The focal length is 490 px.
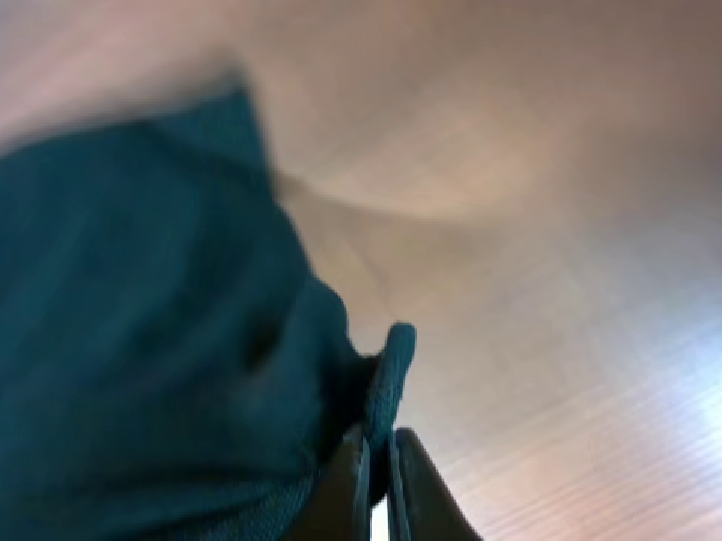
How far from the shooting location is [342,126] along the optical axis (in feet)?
1.327

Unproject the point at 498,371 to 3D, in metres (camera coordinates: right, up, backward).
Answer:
(0.110, -0.080, -0.381)

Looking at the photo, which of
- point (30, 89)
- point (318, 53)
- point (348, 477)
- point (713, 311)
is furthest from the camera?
point (30, 89)

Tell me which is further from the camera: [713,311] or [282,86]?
[282,86]

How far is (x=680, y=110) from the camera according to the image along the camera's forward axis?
353 millimetres

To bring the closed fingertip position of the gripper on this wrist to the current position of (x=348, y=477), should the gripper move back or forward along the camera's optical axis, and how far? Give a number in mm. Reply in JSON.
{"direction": "back", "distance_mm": 24}

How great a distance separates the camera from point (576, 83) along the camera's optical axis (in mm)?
368

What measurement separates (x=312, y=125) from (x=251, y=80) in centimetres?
6.7

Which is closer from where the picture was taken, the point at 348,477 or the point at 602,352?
the point at 348,477

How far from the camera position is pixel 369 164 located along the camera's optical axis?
400 mm

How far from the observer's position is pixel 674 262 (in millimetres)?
354

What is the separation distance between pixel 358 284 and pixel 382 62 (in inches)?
7.21

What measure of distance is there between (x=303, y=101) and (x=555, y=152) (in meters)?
0.210

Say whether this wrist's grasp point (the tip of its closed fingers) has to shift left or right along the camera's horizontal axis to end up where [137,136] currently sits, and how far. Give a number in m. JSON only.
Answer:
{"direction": "left", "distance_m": 0.201}

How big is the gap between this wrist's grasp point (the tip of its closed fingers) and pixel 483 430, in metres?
0.317

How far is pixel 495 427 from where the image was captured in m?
0.382

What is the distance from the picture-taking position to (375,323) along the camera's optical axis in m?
0.400

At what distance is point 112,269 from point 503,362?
331 mm

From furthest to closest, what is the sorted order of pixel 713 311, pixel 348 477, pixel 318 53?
pixel 318 53 > pixel 713 311 > pixel 348 477

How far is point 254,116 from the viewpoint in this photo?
419 millimetres

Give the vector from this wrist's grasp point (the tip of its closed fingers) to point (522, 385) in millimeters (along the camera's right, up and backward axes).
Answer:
(123, -56, -283)

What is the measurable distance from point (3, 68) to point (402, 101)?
0.349 metres

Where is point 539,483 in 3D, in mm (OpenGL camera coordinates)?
(141, -168, -375)

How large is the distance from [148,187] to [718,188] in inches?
18.01

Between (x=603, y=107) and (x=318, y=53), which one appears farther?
(x=318, y=53)

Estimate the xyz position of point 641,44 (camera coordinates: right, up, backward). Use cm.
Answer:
(21.5, 17.3, -35.8)

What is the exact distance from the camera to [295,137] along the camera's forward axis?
412 millimetres
